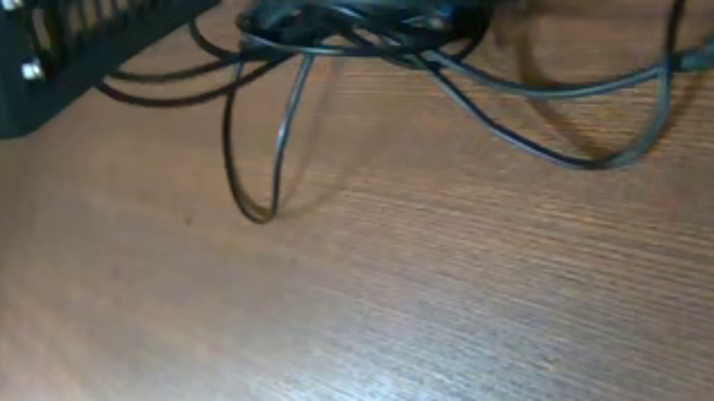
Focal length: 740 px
Prompt: If I drew a straight line from the spot at (123,91) to the spot at (674,173), how long would it be in m? Round it. Digits only.
Response: 0.46

Prompt: Quick one: depth of the spot at (295,134) in m? Round it. Digits only.
Response: 0.38

Prompt: Can you estimate how far the spot at (352,84) is from the spot at (139,143) in m? Round it. Digits only.
Response: 0.25

Prompt: I need to know: is the spot at (139,143) nearer the camera than the spot at (375,388) is? (Y/N)
Response: N

Prompt: How much further from the camera does the spot at (123,91) appear to be than the spot at (674,173) in m? Round it. Digits only.
Response: 0.36

Prompt: Which is closer: the spot at (685,248), the spot at (352,84)?
Response: spot at (685,248)

Prompt: Estimate the real-world distance between the spot at (375,388) and the spot at (685,248). Report lengths in m. Round it. Digits only.
Response: 0.15

